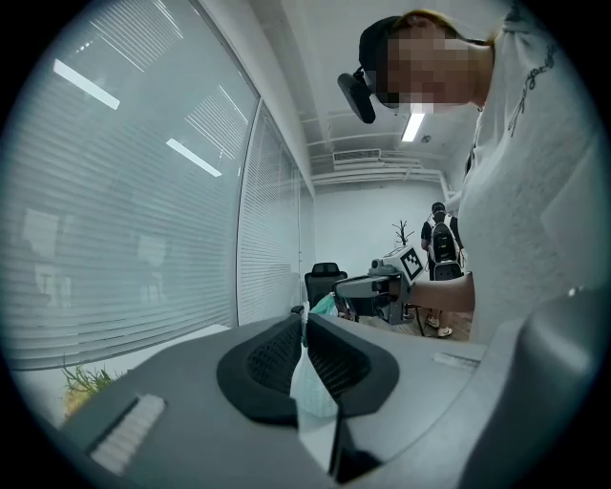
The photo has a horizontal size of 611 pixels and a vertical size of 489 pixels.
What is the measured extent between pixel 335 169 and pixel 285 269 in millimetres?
2244

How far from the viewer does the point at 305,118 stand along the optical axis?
2.037 m

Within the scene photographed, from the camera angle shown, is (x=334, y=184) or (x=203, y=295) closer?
(x=203, y=295)

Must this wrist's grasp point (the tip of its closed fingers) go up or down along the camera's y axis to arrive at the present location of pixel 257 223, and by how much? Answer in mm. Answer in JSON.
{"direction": "up", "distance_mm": 182}

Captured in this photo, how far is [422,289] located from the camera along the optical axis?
22.1 cm

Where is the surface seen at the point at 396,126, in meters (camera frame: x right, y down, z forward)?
(1.666, -2.135, 1.908)

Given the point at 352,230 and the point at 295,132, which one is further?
the point at 352,230

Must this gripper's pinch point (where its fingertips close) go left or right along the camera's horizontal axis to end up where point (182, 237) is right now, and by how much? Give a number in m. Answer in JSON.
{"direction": "left", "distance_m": 0.430}

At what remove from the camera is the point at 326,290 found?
160.9 centimetres

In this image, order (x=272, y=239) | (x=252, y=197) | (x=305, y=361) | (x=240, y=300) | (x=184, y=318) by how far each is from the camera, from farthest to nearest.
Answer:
1. (x=272, y=239)
2. (x=252, y=197)
3. (x=240, y=300)
4. (x=184, y=318)
5. (x=305, y=361)

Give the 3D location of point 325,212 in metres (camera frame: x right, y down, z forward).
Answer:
(0.439, -0.681, 3.012)

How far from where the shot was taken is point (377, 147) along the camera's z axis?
247.7cm

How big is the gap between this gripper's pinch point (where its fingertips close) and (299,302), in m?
1.643

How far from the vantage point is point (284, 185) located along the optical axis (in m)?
1.362

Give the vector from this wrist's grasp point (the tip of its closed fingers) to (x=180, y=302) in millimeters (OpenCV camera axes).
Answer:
(-429, 144, 273)

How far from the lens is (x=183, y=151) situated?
1.253 ft

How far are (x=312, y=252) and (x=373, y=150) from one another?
6.946 feet

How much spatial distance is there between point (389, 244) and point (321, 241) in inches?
55.44

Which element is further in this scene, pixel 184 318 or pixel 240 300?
pixel 240 300

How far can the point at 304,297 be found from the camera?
179.0 cm

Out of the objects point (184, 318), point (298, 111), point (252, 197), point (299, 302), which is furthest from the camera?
point (298, 111)

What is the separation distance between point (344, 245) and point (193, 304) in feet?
8.790

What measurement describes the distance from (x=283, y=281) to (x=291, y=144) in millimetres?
1600

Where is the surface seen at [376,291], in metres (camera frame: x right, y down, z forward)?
(0.133, 0.088, 0.243)

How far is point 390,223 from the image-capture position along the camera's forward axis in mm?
2727

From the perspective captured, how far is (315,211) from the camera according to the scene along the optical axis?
3050 millimetres

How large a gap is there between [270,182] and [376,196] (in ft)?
8.666
